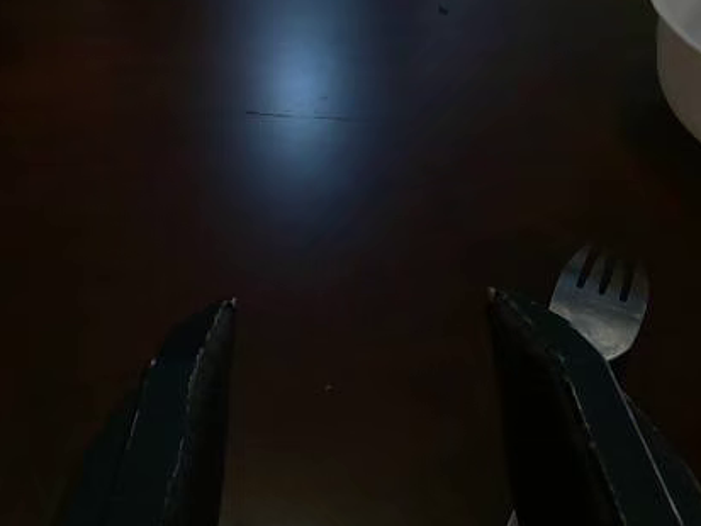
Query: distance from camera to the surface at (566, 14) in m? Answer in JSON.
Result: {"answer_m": 0.361}
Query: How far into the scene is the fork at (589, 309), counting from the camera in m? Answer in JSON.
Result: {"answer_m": 0.212}
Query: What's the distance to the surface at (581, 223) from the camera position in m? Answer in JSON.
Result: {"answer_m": 0.249}
